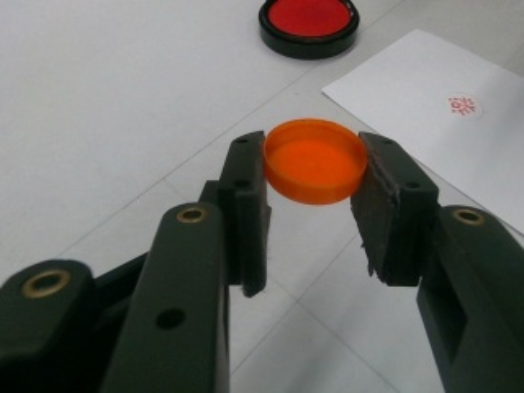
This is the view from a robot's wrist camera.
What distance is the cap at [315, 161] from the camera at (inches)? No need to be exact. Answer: 3 in
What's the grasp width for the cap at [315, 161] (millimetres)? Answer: 25 mm
